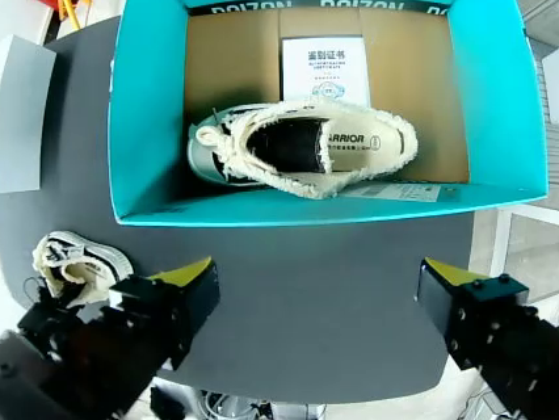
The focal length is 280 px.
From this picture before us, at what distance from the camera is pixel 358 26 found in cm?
29.9

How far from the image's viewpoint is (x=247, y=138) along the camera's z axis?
0.260 meters

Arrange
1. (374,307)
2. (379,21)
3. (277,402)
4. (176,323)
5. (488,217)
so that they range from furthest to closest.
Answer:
1. (488,217)
2. (277,402)
3. (374,307)
4. (379,21)
5. (176,323)

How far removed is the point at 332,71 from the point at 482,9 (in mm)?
214

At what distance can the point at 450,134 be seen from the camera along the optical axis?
0.993 ft

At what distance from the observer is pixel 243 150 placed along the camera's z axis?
0.261 meters

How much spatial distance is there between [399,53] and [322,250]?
0.284 metres

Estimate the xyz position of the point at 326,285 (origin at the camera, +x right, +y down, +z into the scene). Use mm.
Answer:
(61, 104, 366)

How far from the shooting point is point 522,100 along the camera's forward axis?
0.571 feet

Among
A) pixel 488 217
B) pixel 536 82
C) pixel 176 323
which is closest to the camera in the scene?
pixel 176 323

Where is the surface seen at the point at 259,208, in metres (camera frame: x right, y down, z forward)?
(-0.018, -0.002, 0.238)

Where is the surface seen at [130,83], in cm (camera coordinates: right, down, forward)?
(-15.4, -11.7, 22.7)

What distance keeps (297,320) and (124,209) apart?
276 mm

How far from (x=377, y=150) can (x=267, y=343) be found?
323 millimetres

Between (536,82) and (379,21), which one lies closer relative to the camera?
(536,82)

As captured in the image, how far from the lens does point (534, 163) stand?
174 millimetres

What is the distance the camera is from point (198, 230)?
0.378 m

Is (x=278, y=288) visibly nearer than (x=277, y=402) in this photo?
Yes

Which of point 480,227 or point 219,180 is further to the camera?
point 480,227

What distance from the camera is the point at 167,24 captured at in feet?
0.887

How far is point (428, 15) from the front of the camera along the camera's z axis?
10.85 inches

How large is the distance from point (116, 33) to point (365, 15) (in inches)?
16.70

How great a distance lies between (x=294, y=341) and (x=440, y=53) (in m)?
0.471
